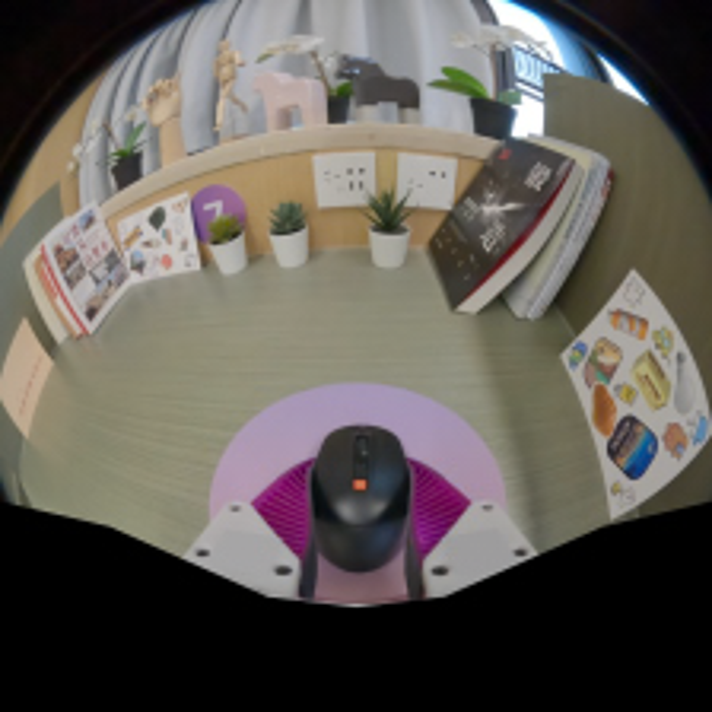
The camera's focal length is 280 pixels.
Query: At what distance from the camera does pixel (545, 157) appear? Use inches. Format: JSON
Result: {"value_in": 7.5}
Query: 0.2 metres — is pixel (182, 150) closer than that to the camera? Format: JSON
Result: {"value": false}
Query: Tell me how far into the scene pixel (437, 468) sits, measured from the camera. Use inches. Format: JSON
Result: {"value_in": 7.7}
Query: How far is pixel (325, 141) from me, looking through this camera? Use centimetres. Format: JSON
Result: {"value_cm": 30.6}
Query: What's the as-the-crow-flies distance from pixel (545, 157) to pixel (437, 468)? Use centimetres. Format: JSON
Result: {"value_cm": 34.6}
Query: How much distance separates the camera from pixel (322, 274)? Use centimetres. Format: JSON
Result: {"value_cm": 38.8}
